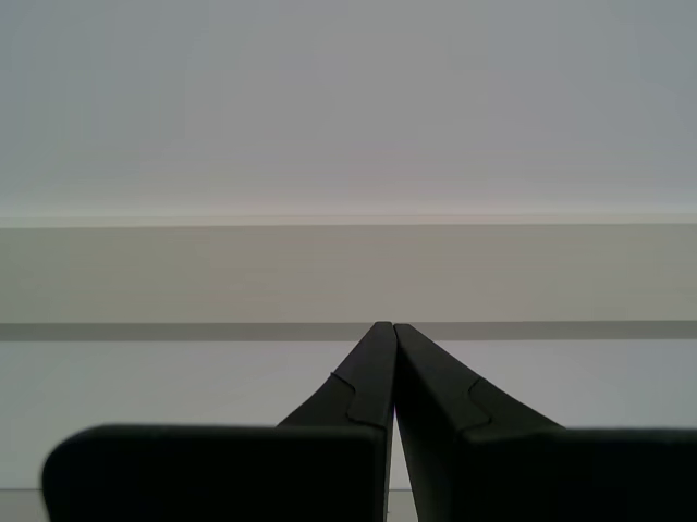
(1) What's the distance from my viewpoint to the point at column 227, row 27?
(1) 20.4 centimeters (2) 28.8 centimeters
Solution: 2
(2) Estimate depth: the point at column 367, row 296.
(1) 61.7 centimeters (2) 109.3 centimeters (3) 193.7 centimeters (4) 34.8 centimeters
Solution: 4
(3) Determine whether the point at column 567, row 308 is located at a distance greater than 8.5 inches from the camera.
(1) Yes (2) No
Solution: 1
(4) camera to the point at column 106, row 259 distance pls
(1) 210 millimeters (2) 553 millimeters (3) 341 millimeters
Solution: 3
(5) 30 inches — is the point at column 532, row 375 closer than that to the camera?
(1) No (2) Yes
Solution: 2
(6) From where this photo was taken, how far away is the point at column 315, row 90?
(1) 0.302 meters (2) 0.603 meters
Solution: 1
